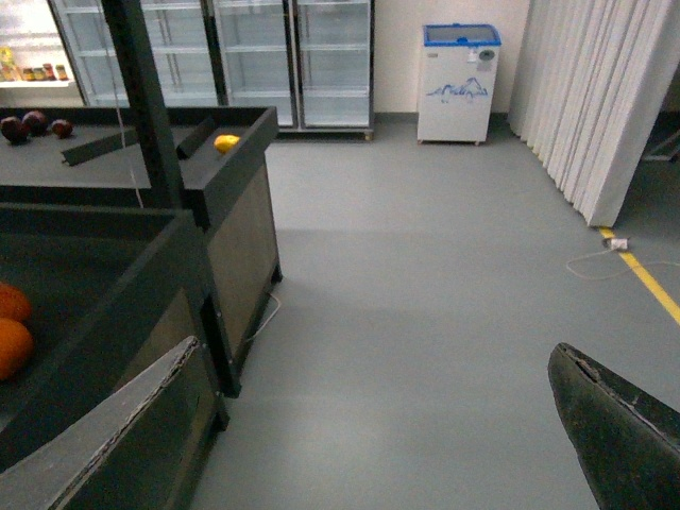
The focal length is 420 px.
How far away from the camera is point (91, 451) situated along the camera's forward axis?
0.07 metres

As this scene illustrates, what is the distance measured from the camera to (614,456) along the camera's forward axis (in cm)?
7.9

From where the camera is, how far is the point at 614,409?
0.08 m

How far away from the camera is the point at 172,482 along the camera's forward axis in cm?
8.8

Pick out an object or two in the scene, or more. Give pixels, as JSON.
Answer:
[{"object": "yellow fruit", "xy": [226, 140]}]

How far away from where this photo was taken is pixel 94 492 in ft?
0.21

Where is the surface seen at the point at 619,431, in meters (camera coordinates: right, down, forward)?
(0.052, 0.032, 0.077)

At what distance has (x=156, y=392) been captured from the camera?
0.258ft

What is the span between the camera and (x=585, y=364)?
88 mm

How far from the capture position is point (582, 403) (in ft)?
0.28
